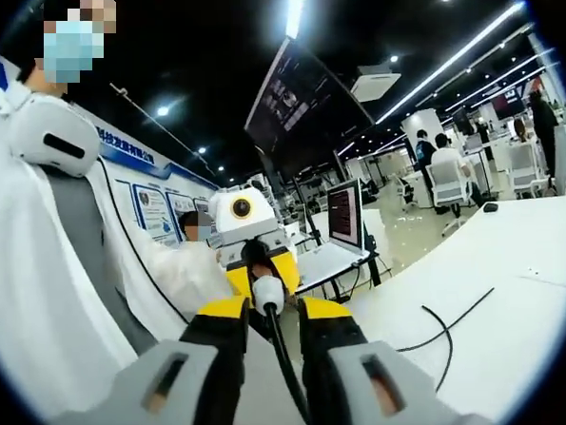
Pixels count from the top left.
greater camera distance (the gland seen at column 267, row 293, pixel column 419, row 241): pixel column 419, row 241
viewer distance to pixel column 361, row 50: 1962 millimeters
sensor-to-pixel column 327, row 68 distance: 412 millimeters
pixel column 310, row 53 distance to camera: 403 millimeters
camera depth of pixel column 424, row 137: 2647 millimeters
lens-to-pixel column 274, row 258 distance: 181 millimeters
point-to-point distance pixel column 419, row 241–pixel column 442, row 257: 2273 millimeters
pixel column 442, row 257 distance from lens: 555 millimeters
